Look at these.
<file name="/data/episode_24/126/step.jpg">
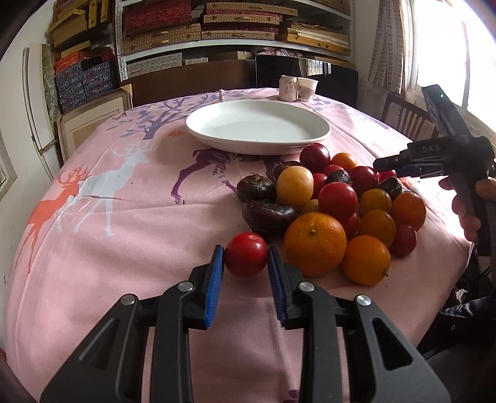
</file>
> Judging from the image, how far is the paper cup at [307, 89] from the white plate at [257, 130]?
14.8 in
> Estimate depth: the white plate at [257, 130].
13.1 in
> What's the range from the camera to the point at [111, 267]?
5.1 in
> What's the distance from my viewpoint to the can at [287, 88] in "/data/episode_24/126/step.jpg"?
21.3 in
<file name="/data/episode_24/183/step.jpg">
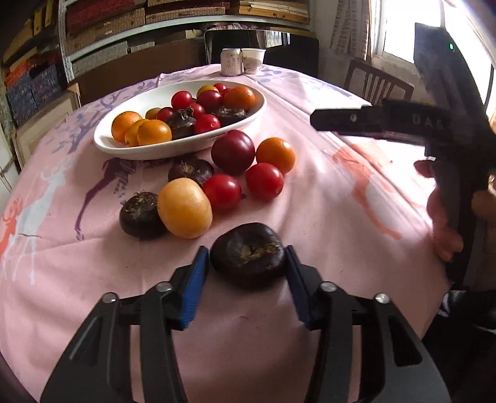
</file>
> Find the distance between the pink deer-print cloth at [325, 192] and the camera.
6.5 in
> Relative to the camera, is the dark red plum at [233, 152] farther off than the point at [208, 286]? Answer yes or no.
yes
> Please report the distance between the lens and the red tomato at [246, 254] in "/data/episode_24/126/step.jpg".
4.3 in
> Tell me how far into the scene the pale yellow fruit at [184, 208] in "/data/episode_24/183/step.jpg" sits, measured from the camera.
4.4 in
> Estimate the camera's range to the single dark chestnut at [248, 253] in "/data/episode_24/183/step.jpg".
4.2 in
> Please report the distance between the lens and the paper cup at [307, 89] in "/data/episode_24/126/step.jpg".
21.2 in
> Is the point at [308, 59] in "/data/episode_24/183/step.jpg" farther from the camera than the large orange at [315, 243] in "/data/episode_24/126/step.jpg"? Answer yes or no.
yes
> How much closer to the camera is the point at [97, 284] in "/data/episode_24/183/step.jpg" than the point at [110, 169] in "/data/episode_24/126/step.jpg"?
5.8 in
